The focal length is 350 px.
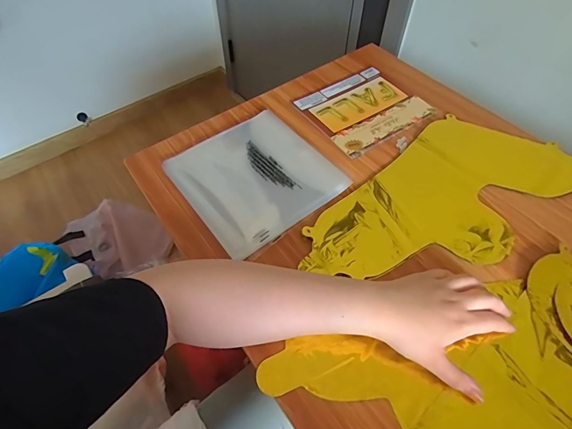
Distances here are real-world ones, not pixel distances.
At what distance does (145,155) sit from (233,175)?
149mm

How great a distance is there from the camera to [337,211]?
49.9cm

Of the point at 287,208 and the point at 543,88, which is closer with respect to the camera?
the point at 287,208

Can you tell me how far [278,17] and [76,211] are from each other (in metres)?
1.292

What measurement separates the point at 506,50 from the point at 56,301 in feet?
3.058

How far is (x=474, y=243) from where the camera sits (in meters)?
0.469

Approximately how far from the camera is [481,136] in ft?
1.891

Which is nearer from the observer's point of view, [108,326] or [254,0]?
[108,326]

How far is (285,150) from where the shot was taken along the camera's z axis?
1.826 feet

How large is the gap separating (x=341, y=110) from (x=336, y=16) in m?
1.170

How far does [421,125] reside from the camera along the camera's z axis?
0.601 metres

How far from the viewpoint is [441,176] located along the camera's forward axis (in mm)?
535

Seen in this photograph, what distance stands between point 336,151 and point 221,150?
180mm

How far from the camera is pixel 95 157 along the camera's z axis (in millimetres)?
1608

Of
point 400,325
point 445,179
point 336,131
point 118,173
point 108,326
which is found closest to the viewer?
point 108,326

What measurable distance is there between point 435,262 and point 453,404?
0.160 meters

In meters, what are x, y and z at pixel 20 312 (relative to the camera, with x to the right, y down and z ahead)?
(-0.210, 0.077, 0.270)

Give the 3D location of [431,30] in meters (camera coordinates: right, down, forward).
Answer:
(0.338, -0.431, 0.844)

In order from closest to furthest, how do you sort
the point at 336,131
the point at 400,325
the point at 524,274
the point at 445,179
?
1. the point at 400,325
2. the point at 524,274
3. the point at 445,179
4. the point at 336,131

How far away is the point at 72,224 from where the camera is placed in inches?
47.20

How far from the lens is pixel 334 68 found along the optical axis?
2.337 feet

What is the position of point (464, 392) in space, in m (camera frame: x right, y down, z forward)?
(0.176, 0.176, 0.364)

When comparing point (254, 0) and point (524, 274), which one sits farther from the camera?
point (254, 0)
